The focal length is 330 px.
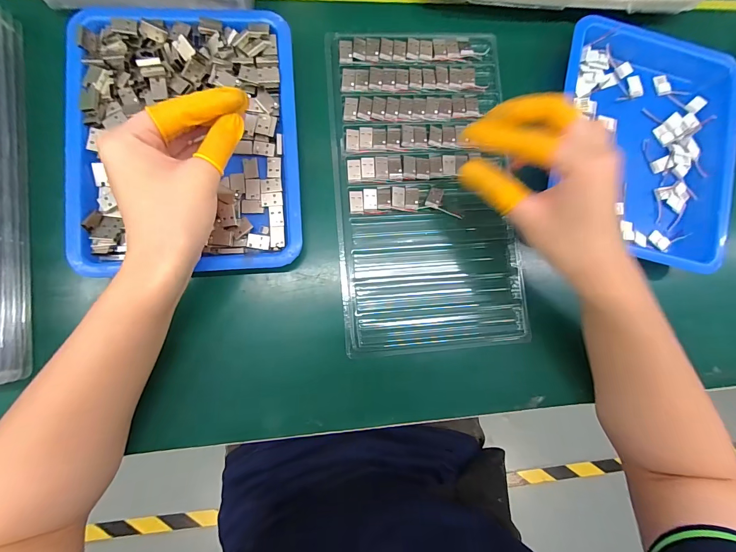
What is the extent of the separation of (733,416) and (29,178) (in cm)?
194.7

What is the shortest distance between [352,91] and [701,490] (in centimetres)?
43.3

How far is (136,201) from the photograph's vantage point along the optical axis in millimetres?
197

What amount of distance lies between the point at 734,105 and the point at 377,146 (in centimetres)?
33.1

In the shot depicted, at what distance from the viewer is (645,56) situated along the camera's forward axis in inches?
12.51

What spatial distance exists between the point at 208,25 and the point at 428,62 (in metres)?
0.19

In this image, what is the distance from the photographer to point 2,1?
26.3 centimetres

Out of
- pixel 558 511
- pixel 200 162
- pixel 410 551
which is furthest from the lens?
pixel 558 511

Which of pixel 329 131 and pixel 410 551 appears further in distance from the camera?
pixel 329 131

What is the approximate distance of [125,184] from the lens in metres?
0.20

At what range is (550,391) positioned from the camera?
0.994 feet

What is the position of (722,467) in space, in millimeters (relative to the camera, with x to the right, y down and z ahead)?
(273, 148, 256)

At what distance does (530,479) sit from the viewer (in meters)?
1.08

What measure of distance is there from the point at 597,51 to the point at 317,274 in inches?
13.28

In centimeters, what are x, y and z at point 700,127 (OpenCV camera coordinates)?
(31.9, -14.3, 31.9)

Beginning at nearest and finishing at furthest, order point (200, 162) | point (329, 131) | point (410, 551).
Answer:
point (200, 162) < point (410, 551) < point (329, 131)

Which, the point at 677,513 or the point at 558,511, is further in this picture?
the point at 558,511

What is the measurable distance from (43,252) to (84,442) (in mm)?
164

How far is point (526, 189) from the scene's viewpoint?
22.2 cm

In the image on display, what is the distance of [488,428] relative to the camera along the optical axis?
1121 mm

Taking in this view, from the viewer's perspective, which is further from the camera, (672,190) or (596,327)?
(672,190)

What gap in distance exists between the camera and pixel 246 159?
283 mm

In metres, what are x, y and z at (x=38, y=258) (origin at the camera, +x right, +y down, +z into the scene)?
(-0.272, -0.015, 0.274)
